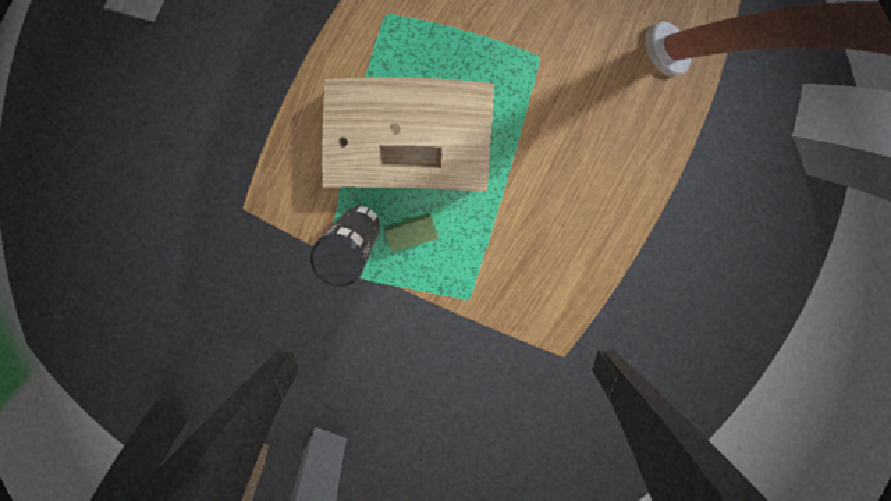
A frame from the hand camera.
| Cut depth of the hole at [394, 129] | 0.6cm |
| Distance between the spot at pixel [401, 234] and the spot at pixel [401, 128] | 12.9cm |
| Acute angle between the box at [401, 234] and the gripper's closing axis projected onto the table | 16° |
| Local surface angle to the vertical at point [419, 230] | 89° |
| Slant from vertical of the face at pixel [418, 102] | 90° |
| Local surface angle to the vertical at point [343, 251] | 89° |
